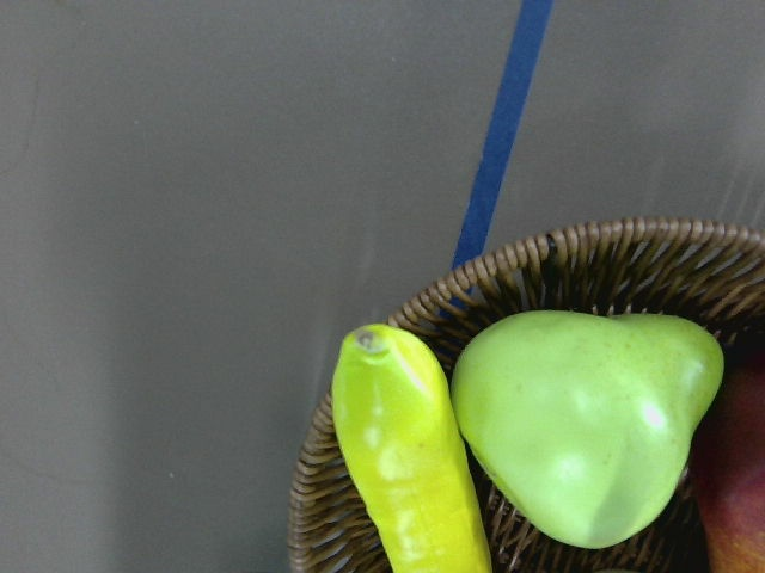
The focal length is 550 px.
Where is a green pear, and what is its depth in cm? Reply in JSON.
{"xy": [580, 408], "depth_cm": 14.8}
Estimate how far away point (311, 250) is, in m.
0.213
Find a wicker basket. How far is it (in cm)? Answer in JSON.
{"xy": [697, 271], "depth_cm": 17.3}
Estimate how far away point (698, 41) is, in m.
0.185
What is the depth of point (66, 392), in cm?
23.6
